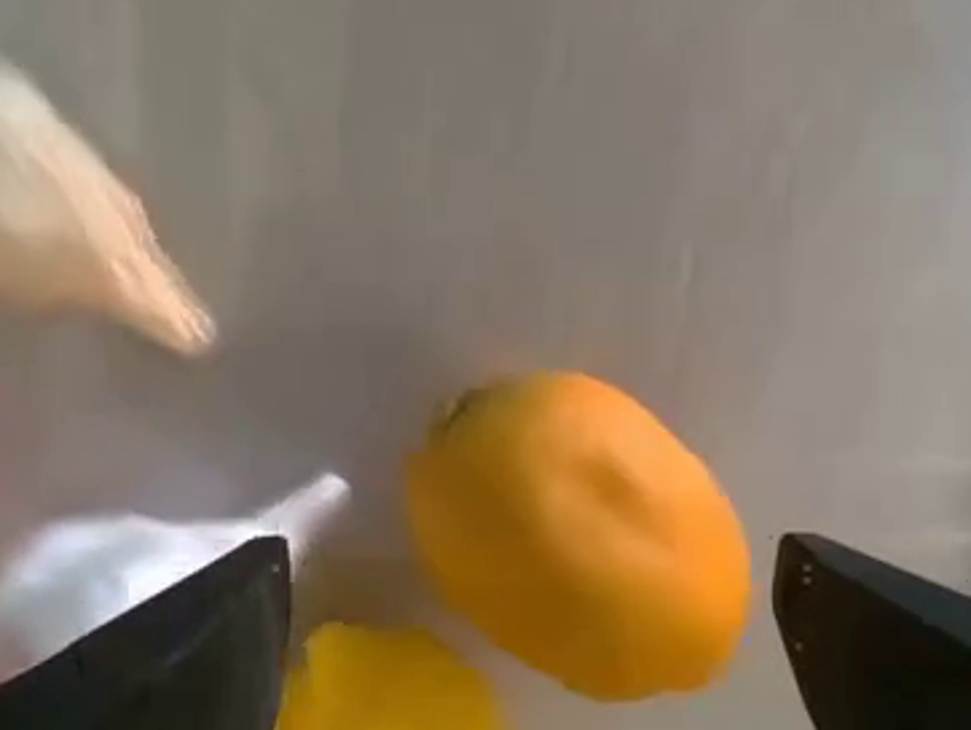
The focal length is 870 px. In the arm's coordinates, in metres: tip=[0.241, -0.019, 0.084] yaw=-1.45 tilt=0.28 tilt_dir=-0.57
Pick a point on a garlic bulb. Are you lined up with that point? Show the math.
Garlic bulb: at (6, 221)
Spot straight below the gripper: (478, 488)
Error right in the picture ~ -0.080 m
Error up in the picture ~ 0.047 m
Picture right, in the arm's axes = (cos(yaw), sin(yaw)) = (cos(-1.45), sin(-1.45)) = (0.121, -0.993)
Picture up, in the arm's axes = (-sin(yaw), cos(yaw)) = (0.993, 0.121)
Move = error right * picture right + error up * picture up = -0.080 * (0.121, -0.993) + 0.047 * (0.993, 0.121) = (0.037, 0.085) m
Target = tip + move = (0.241, -0.019) + (0.037, 0.085) = (0.278, 0.066) m
Distance to move = sqrt(0.037**2 + 0.085**2) = 0.093 m
Lined up (within 0.02 m)? 0.093 >= 0.02, so no
